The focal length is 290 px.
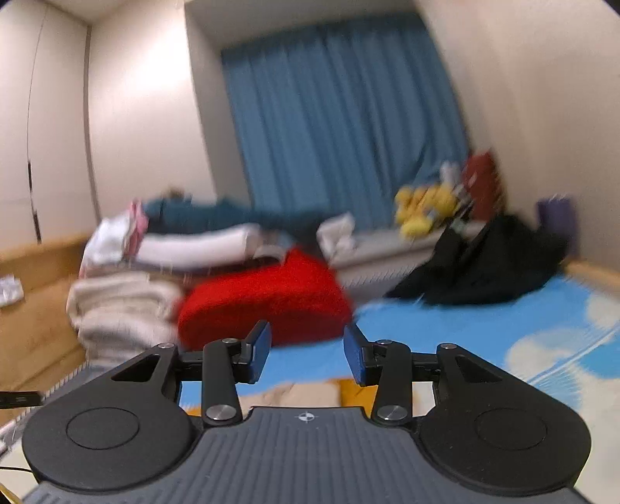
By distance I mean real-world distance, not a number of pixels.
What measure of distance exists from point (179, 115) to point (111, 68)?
0.764 m

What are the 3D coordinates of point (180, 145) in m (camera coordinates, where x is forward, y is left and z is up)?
(1.352, 0.674, 0.604)

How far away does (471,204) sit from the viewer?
1381mm

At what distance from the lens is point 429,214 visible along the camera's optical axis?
1.402 metres

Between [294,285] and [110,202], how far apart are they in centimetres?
134.9

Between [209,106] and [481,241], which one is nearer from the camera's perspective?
[481,241]

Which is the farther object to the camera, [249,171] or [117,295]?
[249,171]

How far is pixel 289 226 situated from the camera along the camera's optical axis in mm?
1049

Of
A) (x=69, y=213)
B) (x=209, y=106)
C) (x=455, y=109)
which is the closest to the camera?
(x=69, y=213)

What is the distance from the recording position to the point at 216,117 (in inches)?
63.08

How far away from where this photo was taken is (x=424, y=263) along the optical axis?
3.852 ft

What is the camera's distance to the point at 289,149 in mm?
1988

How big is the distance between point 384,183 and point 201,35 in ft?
5.604

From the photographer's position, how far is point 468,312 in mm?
782

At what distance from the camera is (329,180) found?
2001mm

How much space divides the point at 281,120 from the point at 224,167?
663mm

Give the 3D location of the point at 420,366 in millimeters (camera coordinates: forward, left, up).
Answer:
(83, -36, -34)

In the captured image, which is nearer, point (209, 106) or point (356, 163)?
point (209, 106)

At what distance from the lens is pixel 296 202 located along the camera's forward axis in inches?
80.11

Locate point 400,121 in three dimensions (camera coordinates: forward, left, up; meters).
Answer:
(1.895, -0.680, 1.014)

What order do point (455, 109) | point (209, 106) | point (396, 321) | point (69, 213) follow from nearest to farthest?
point (396, 321)
point (69, 213)
point (209, 106)
point (455, 109)

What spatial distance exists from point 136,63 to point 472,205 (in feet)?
7.073

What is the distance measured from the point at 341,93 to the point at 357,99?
0.127m
